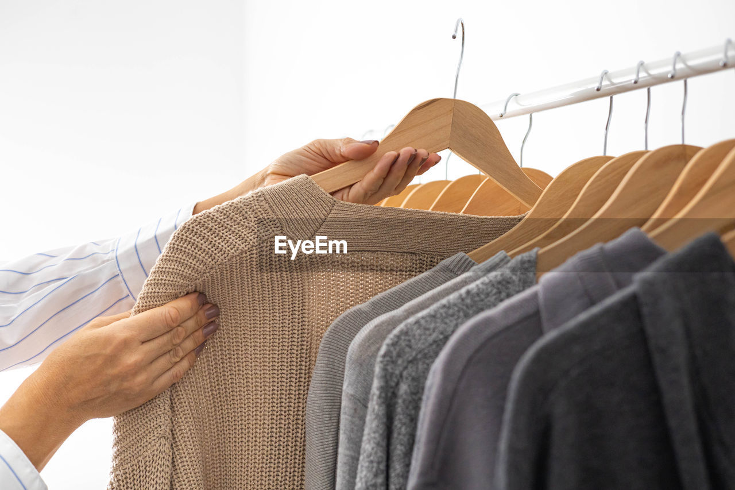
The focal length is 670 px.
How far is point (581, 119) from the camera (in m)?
1.07
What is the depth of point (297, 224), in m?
0.64
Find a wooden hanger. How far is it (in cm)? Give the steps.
Location: (441, 136)
Edges: (316, 173), (506, 147)
Apparent size = sqrt((506 - 316)^2 + (173 - 147)^2) = 192 px
True size ≈ 21.1 cm
Distance from the camera = focal length * true size / apparent size = 670 * 21.1 / 192 = 73.6 cm
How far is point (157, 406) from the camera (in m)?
0.62
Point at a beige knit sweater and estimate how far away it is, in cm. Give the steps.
Location: (267, 328)
Edges: (132, 487), (370, 207)
Apparent size = sqrt((370 - 132)^2 + (487 - 207)^2) = 367 px
True size ≈ 35.5 cm
Distance from the camera = focal length * true size / apparent size = 670 * 35.5 / 367 = 64.8 cm
